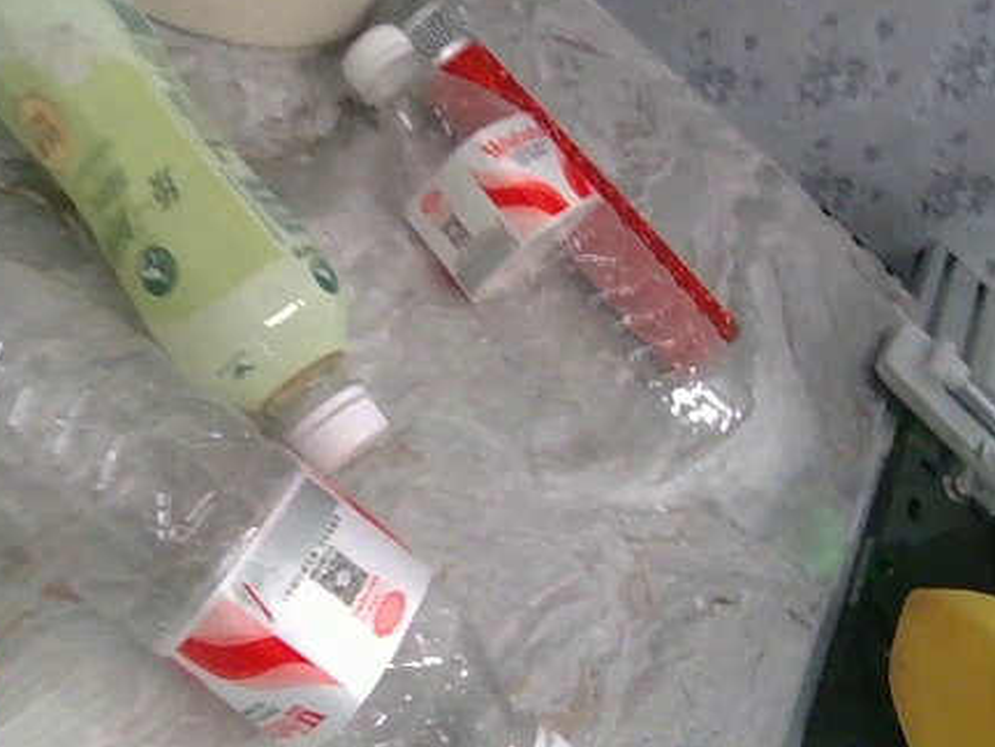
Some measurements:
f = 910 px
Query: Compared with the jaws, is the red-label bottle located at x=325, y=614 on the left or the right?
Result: For the red-label bottle located at x=325, y=614, it's left.
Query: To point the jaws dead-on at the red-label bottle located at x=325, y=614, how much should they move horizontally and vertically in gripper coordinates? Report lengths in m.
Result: You'd move 0.028 metres to the left and 0.102 metres down.
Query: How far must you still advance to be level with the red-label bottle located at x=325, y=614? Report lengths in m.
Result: 0.109 metres or so.
